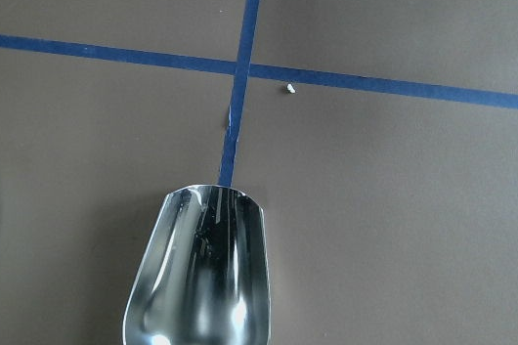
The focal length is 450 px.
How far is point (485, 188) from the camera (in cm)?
32.1
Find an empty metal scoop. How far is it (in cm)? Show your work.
Location: (197, 294)
Edge pixels: (129, 297), (269, 297)
Size in the image = 269 - 129 = 140 px
True size ≈ 9.5 cm
Depth = focal length * true size / size in the image = 450 * 9.5 / 140 = 30.5 cm
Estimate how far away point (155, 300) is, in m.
0.311
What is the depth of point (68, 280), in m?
0.350
